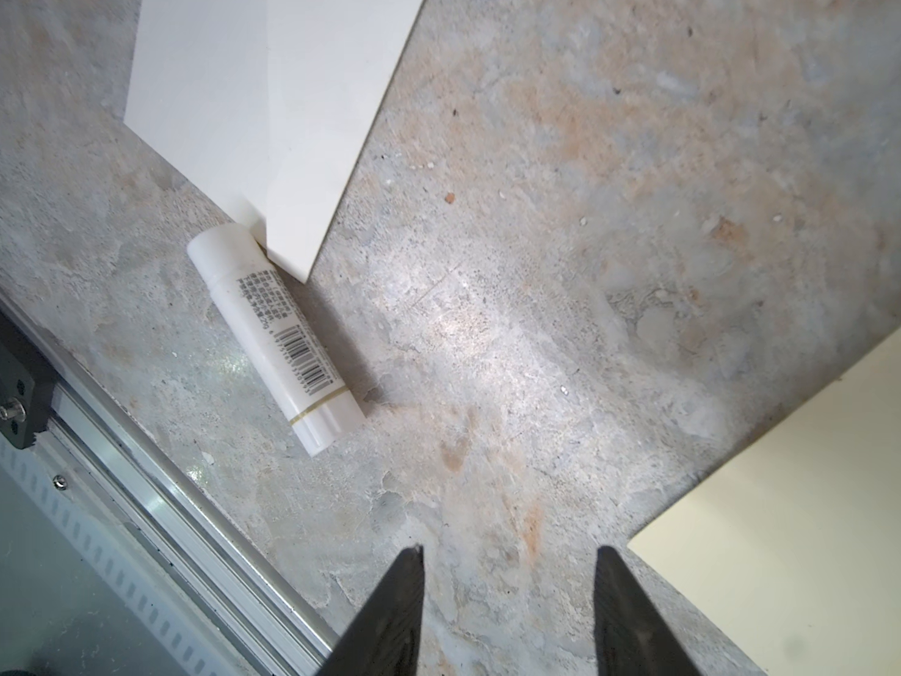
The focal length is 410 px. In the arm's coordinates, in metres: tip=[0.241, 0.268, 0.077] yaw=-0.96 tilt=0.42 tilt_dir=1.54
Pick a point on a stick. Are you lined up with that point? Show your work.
Stick: pixel (276, 336)
Where the gripper would land: (552, 444)
Offset right in the picture ≈ -0.103 m
Offset up in the picture ≈ 0.036 m
Picture right, in the arm's axes = (cos(yaw), sin(yaw)) = (cos(-0.96), sin(-0.96)) = (0.574, -0.819)
Picture up, in the arm's axes = (-sin(yaw), cos(yaw)) = (0.819, 0.574)
Move = offset right × picture right + offset up × picture up = -0.103 × (0.574, -0.819) + 0.036 × (0.819, 0.574) = (-0.030, 0.105) m
Target = tip + move = (0.241, 0.268) + (-0.030, 0.105) = (0.211, 0.373) m
Length of the move = √((-0.030)² + 0.105²) = 0.109 m
Lined up (within 0.02 m)? 0.109 ≥ 0.02, so no
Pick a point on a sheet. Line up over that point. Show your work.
Sheet: pixel (885, 450)
Where the gripper would land: (552, 444)
Offset right in the picture ≈ 0.096 m
Offset up in the picture ≈ 0.016 m
Picture right, in the arm's axes = (cos(yaw), sin(yaw)) = (cos(-0.96), sin(-0.96)) = (0.574, -0.819)
Picture up, in the arm's axes = (-sin(yaw), cos(yaw)) = (0.819, 0.574)
Move = offset right × picture right + offset up × picture up = 0.096 × (0.574, -0.819) + 0.016 × (0.819, 0.574) = (0.068, -0.069) m
Target = tip + move = (0.241, 0.268) + (0.068, -0.069) = (0.309, 0.199) m
Length of the move = √(0.068² + (-0.069)²) = 0.097 m
Lined up to begin with (within 0.02 m)? 0.097 ≥ 0.02, so no
